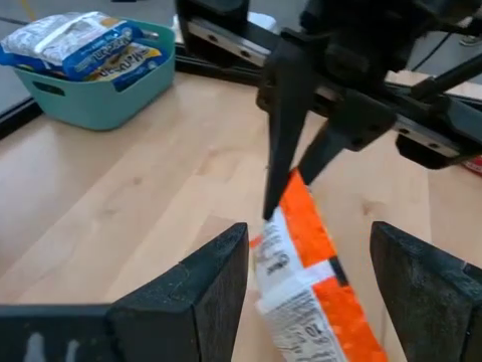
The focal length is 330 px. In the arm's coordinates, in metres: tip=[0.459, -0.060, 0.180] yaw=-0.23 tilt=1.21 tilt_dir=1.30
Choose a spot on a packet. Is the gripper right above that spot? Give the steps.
Packet: pixel (309, 308)
Going straight down, the gripper lands at: (288, 336)
Error right in the image ≈ 0.008 m
Error up in the image ≈ 0.006 m
Image right, in the arm's axes = (cos(yaw), sin(yaw)) = (cos(-0.23), sin(-0.23)) = (0.974, -0.228)
Image up, in the arm's axes = (-sin(yaw), cos(yaw)) = (0.228, 0.974)
Move = error right × image right + error up × image up = 0.008 × (0.974, -0.228) + 0.006 × (0.228, 0.974) = (0.009, 0.004) m
New position = tip + move = (0.459, -0.060) + (0.009, 0.004) = (0.468, -0.056) m
Length of the move = √(0.009² + 0.004²) = 0.010 m
Lined up (within 0.02 m)? 0.010 < 0.02, so yes
